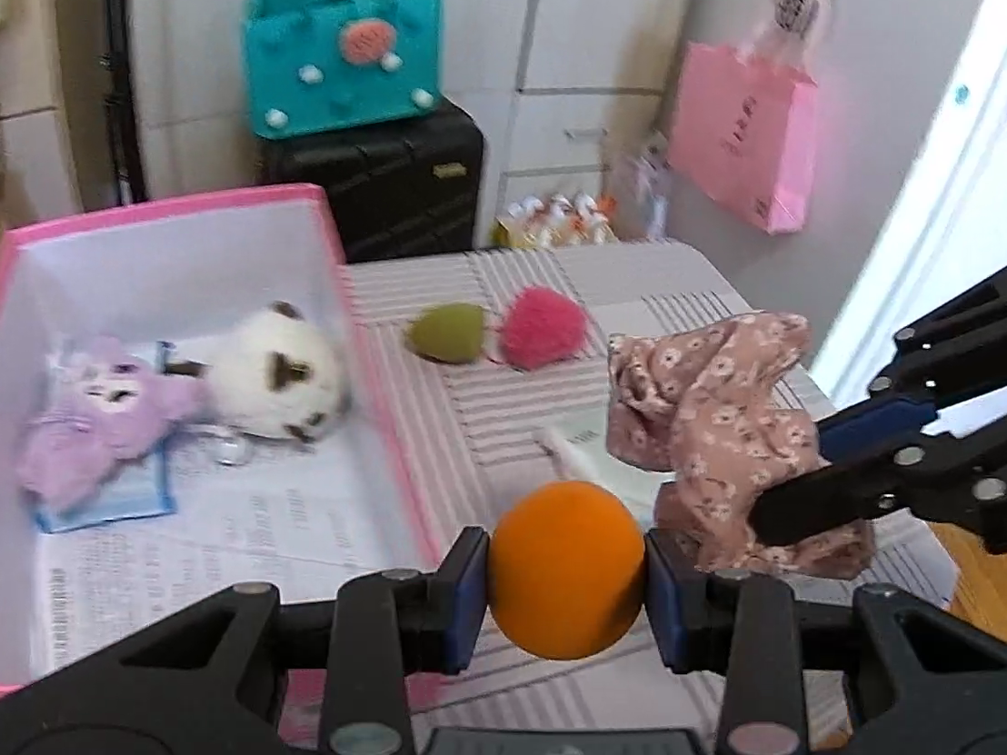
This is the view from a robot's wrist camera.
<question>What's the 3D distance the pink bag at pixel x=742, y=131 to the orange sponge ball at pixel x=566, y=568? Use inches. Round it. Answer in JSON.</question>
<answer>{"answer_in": 43}</answer>
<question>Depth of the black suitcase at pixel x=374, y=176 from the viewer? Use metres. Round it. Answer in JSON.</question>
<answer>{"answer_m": 0.96}</answer>
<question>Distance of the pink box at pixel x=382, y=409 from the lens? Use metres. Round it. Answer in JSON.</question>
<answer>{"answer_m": 0.27}</answer>
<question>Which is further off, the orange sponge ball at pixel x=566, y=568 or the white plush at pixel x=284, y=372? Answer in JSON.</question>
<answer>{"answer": "white plush"}</answer>
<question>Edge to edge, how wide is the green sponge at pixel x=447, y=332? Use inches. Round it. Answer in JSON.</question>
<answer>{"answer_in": 2}</answer>
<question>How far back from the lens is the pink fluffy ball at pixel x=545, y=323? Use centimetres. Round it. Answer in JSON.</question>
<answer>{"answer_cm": 45}</answer>
